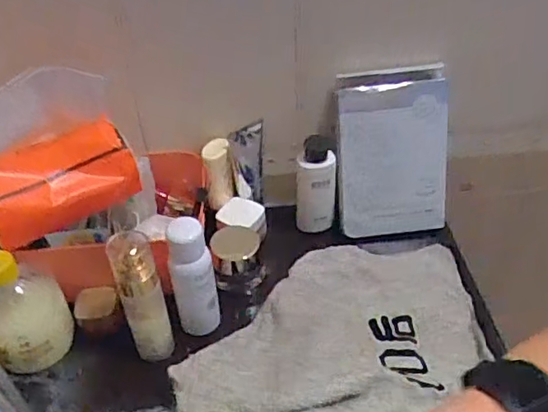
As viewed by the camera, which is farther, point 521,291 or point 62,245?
point 521,291

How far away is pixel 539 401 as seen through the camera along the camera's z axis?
297 mm

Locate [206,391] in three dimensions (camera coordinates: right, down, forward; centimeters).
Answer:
(-6.3, 17.1, 51.3)

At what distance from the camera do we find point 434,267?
2.171 feet

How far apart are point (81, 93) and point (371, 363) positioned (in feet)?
1.292

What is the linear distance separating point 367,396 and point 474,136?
1.203 ft

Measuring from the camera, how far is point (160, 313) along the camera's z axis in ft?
1.814

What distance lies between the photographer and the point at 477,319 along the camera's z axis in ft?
2.008

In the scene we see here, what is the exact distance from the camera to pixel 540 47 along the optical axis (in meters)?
0.636

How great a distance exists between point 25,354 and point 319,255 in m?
0.333

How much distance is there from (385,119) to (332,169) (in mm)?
84

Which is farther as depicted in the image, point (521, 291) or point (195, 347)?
point (521, 291)

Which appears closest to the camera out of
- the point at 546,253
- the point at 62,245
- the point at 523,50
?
the point at 62,245

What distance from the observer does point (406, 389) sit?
1.700 ft

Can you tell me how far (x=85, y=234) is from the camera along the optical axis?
0.572m

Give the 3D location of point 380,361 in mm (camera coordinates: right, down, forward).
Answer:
(106, 156, 572)

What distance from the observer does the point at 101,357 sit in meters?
0.594

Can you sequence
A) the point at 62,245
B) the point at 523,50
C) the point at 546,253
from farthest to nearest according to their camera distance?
the point at 546,253 > the point at 523,50 > the point at 62,245

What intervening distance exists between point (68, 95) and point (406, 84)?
37.0cm

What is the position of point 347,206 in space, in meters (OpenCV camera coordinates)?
(0.091, 0.001, 0.705)

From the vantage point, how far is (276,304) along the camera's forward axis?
1.980 ft

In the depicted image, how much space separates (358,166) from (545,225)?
33.0 cm

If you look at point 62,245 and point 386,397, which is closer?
point 386,397
